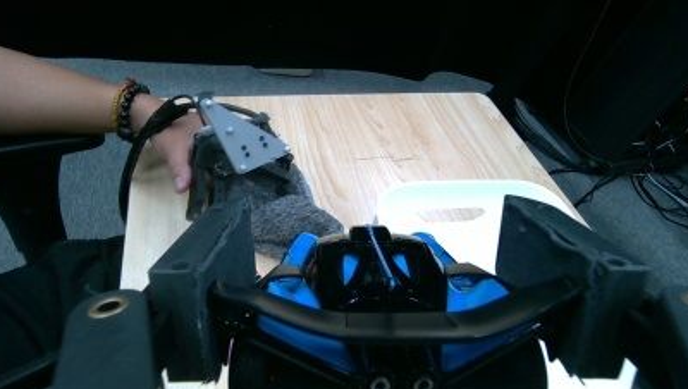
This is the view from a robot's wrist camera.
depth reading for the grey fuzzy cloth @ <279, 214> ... 386 millimeters
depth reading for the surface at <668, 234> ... 1545 millimeters
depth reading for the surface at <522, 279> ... 92 millimeters
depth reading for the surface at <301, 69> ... 1641 millimeters
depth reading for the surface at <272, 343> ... 68 millimeters
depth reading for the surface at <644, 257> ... 1445 millimeters
